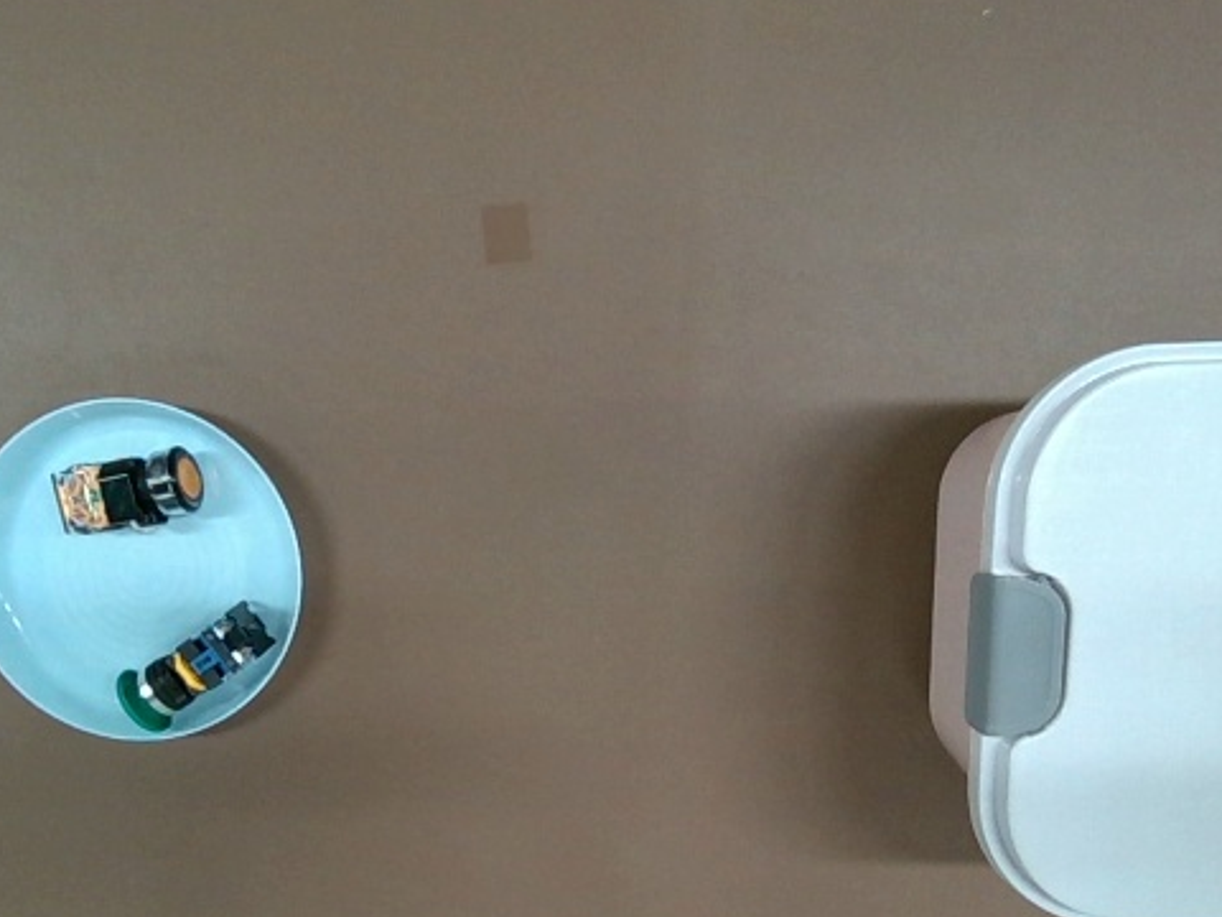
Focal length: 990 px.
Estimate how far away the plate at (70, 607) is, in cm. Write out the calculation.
Physical size ≈ 18.3 cm
Edges: (131, 401), (131, 739)
Apparent size = 739 − 401 = 338 px
Depth = focal length × physical size ÷ apparent size = 990 × 18.3 ÷ 338 = 53.6 cm
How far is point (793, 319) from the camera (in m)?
0.517
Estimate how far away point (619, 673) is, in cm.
54.8
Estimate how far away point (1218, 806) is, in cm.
39.1
